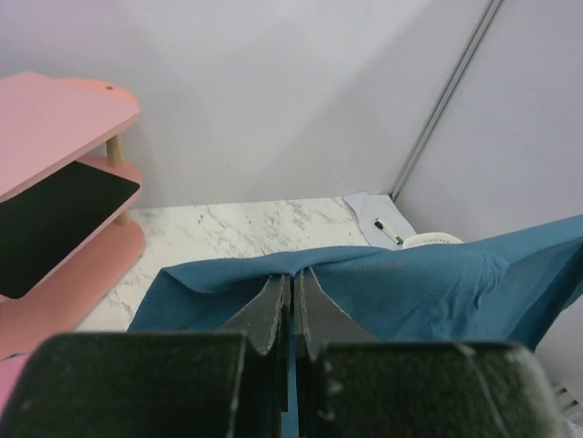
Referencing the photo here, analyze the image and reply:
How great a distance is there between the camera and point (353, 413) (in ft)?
0.10

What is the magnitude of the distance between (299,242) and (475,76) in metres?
0.68

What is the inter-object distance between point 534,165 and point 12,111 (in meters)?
1.06

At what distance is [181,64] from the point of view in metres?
0.74

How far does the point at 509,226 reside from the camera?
0.94 meters

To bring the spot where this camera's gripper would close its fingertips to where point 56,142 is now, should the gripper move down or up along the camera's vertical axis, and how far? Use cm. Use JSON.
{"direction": "up", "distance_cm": 12.6}

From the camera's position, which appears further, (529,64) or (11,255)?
(529,64)

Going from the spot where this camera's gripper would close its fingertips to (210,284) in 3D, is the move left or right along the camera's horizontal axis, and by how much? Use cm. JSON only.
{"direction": "left", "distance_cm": 3.4}

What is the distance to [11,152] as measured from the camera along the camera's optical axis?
45.1 centimetres

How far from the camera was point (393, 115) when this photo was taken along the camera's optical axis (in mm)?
1069

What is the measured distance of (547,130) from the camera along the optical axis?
2.753 feet

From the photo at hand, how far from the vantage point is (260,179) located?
1.04 meters

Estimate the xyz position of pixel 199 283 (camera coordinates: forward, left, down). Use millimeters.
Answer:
(149, 41, 26)

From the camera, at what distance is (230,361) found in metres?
0.03

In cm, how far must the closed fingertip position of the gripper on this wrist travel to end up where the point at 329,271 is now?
1.7

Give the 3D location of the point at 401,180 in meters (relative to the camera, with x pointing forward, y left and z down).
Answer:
(1.268, -0.372, -0.143)

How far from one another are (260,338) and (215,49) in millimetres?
796

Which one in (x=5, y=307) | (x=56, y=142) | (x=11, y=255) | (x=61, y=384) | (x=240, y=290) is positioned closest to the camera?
(x=61, y=384)

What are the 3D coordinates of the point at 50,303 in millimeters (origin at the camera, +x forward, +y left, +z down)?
(665, 464, 156)

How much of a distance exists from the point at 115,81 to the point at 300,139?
47.5 centimetres

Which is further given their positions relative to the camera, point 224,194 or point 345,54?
point 224,194

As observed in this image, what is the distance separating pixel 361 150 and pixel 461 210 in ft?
1.16

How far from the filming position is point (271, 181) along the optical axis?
41.89 inches

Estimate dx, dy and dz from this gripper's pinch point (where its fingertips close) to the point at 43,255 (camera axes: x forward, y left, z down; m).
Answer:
(0.396, 0.389, 0.034)

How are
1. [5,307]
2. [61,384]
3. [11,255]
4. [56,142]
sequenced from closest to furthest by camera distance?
[61,384]
[56,142]
[11,255]
[5,307]

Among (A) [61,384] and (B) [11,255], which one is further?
(B) [11,255]

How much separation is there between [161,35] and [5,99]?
29.7 centimetres
